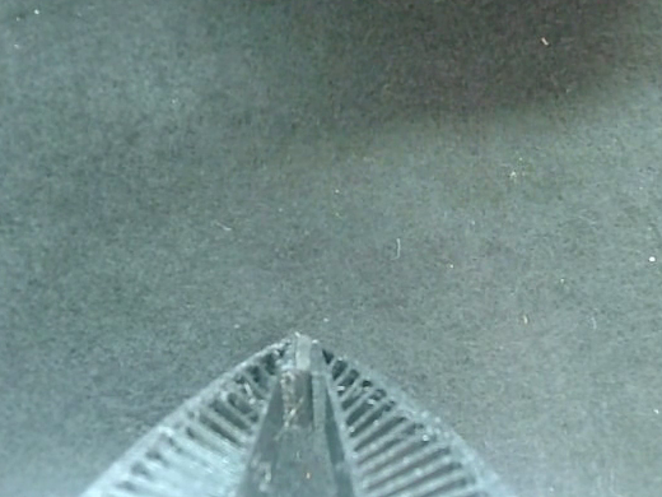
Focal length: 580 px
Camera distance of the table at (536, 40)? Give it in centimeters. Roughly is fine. It's about 15 centimeters away.
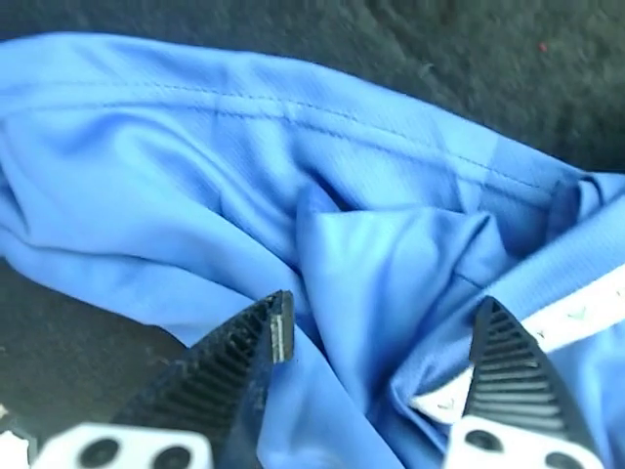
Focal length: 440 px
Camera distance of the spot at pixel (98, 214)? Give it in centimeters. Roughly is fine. It's about 15 centimeters away.
